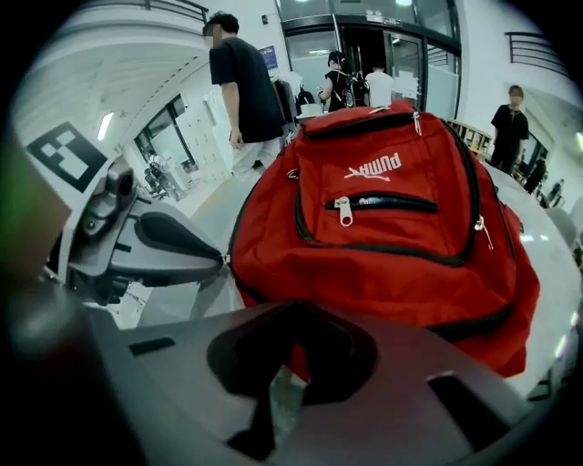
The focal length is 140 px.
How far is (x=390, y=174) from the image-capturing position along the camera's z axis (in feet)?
0.505

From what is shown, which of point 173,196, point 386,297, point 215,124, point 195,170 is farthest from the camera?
point 195,170

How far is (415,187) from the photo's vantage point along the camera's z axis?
12.9 cm

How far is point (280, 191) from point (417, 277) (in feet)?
0.642

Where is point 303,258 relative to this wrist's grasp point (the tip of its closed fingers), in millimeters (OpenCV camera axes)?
(13, -33, 3)

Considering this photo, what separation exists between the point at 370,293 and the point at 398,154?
0.600 ft

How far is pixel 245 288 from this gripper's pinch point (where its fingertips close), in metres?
0.043

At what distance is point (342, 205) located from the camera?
0.151m

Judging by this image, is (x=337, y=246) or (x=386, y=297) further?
(x=337, y=246)

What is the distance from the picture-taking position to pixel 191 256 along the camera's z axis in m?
0.109

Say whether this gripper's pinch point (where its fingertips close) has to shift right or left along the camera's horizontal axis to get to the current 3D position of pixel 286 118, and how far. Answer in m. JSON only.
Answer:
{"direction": "left", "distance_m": 0.151}

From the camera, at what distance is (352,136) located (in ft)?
0.586

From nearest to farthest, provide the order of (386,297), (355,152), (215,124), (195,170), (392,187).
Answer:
(386,297)
(392,187)
(355,152)
(215,124)
(195,170)

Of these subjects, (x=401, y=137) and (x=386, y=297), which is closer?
(x=386, y=297)

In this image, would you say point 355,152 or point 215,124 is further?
point 215,124

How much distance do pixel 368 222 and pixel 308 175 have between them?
0.358 feet

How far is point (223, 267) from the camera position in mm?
152

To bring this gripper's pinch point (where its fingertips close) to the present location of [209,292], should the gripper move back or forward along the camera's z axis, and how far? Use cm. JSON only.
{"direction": "forward", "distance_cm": 3.1}

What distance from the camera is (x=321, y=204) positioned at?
0.551 ft

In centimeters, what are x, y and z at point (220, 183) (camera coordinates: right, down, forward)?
(-161.3, -107.1, 266.0)

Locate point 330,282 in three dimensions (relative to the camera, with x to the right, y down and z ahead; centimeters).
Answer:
(2.6, 3.8, 10.1)

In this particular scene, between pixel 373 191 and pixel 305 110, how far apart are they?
2.228 m

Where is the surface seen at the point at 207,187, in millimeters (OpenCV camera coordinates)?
(-1978, -1029, 2686)

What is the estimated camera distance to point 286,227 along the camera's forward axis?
0.154 metres

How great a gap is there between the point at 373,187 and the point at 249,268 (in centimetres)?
16.1

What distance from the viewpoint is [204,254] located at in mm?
125

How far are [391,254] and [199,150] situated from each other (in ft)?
11.738
